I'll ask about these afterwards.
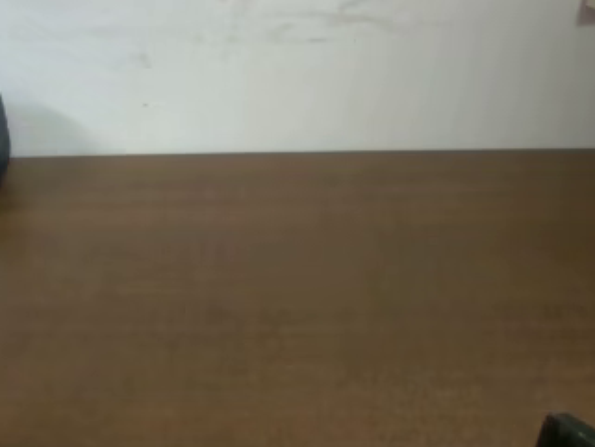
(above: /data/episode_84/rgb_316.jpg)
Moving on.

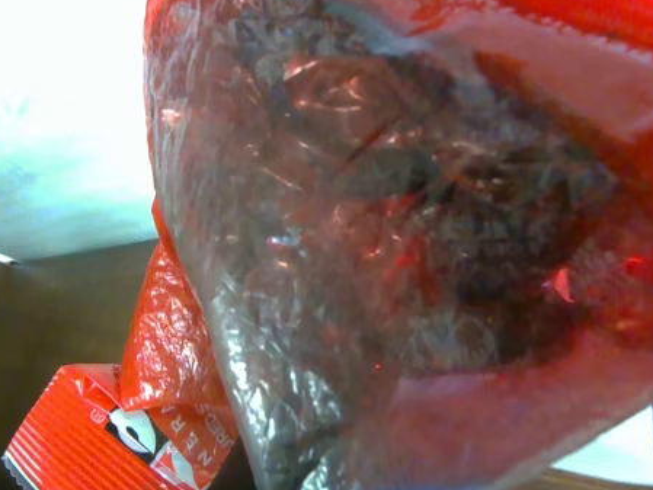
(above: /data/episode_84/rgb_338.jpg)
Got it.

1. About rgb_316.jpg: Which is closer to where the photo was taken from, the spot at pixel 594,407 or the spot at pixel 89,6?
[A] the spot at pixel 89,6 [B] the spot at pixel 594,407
[B]
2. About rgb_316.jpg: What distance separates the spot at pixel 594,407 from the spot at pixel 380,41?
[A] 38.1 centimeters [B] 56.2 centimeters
[A]
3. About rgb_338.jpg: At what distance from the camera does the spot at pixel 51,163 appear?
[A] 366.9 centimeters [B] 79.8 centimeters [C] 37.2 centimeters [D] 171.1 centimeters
[C]
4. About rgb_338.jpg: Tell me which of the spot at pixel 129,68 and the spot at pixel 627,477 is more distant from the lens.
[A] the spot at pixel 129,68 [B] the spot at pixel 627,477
[A]
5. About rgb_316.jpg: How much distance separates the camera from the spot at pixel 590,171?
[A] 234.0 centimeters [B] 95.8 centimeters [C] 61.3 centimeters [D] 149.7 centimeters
[C]
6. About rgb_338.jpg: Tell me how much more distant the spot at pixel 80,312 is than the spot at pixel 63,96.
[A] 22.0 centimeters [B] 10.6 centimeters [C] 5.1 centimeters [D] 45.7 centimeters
[A]
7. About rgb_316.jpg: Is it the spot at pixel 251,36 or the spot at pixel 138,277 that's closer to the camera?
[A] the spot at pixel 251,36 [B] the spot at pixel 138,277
[B]
